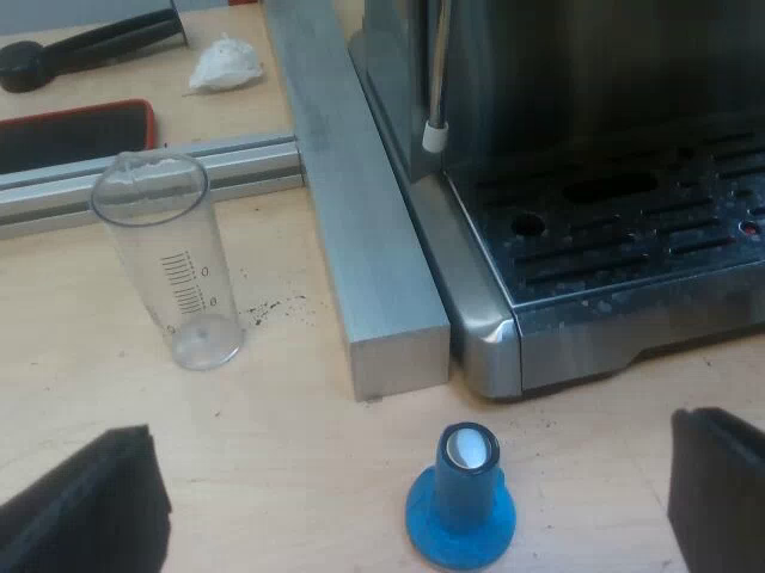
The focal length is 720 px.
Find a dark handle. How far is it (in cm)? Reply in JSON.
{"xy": [84, 50], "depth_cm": 60.1}
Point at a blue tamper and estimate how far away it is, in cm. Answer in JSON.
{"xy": [460, 510], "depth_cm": 30.2}
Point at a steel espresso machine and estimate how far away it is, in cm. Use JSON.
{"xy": [575, 143], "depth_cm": 43.1}
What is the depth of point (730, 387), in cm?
38.5
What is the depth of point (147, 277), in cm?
33.9
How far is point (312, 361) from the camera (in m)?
0.40
